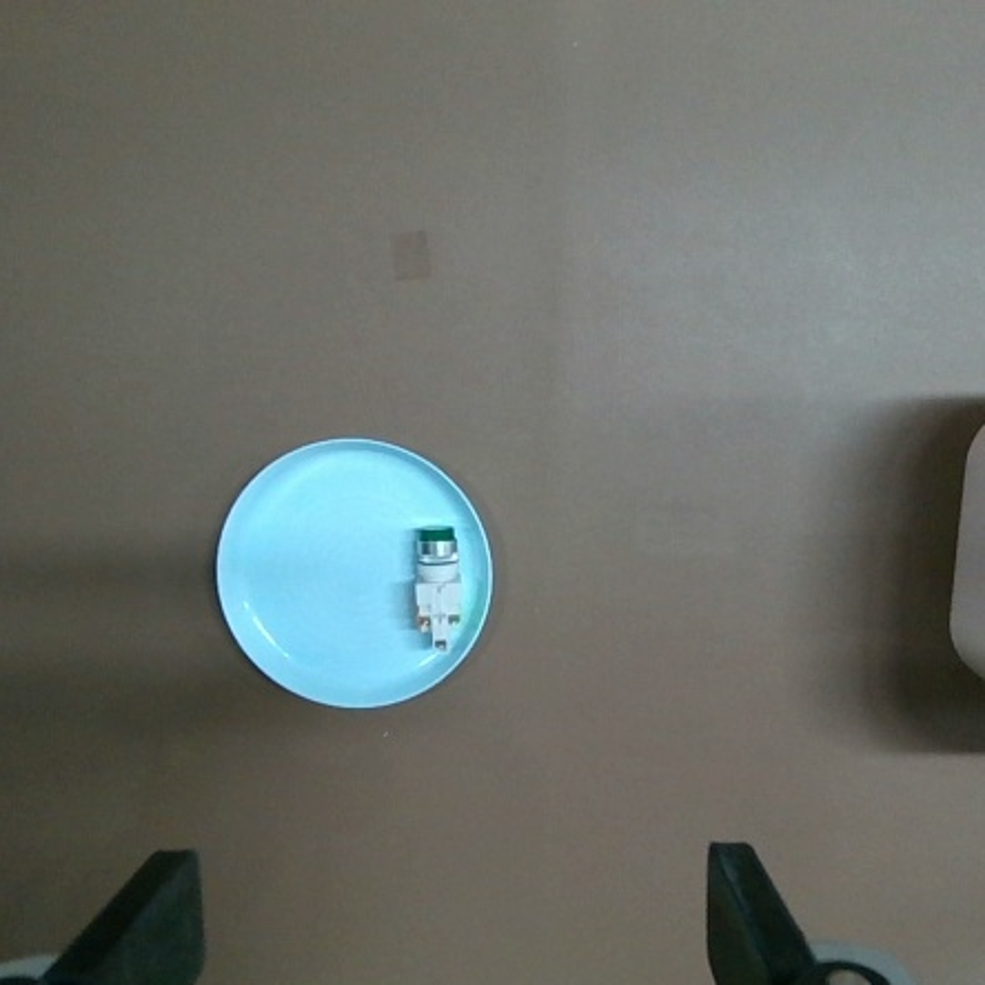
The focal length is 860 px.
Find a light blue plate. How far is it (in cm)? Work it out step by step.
Location: (316, 566)
Edge pixels: (218, 573), (491, 573)
Apparent size = 491 − 218 = 273 px
True size ≈ 18.5 cm
Depth = focal length × true size ÷ apparent size = 860 × 18.5 ÷ 273 = 58.3 cm
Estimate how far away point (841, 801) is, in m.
0.629
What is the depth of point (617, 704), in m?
0.614
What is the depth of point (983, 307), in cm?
57.8
